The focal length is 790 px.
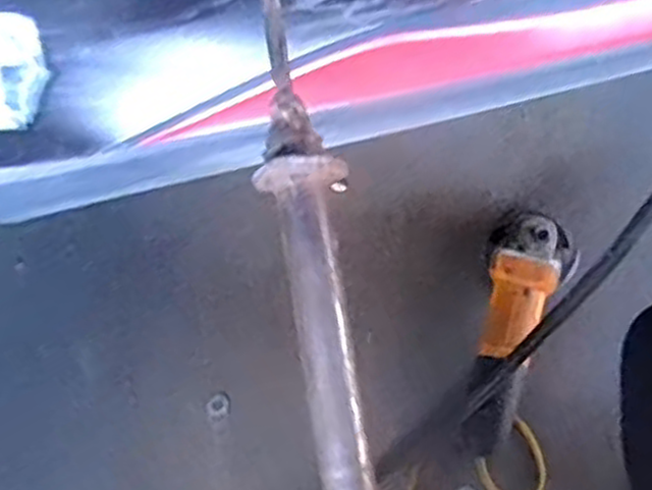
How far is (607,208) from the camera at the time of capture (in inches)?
34.48

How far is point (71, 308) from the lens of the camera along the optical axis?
0.96 meters

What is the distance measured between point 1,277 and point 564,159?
2.205 feet

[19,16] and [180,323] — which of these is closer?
[19,16]

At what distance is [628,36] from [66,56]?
0.36 metres

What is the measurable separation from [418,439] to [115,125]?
1.572 feet

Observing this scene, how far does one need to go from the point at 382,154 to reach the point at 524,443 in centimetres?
40.3

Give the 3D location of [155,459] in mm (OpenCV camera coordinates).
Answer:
(-175, 225, 861)

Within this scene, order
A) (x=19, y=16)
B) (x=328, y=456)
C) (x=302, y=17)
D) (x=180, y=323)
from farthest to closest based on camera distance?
(x=180, y=323)
(x=302, y=17)
(x=19, y=16)
(x=328, y=456)

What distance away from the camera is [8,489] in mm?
879

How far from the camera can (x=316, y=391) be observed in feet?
1.02

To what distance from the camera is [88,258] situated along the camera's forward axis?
965 mm

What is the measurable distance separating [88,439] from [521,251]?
50.7 centimetres

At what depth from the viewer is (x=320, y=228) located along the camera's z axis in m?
0.32

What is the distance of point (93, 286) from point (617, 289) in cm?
60.5

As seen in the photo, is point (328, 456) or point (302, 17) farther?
point (302, 17)

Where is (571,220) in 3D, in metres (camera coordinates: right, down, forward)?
(0.288, -0.029, 0.894)

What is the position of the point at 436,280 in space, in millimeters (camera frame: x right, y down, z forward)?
(133, 43, 930)

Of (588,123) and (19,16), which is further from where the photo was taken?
(588,123)

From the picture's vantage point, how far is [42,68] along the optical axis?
0.43 m

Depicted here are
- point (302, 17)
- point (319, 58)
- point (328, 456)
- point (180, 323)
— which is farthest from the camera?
point (180, 323)

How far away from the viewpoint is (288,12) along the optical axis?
1.405 feet

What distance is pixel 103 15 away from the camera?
1.319 ft
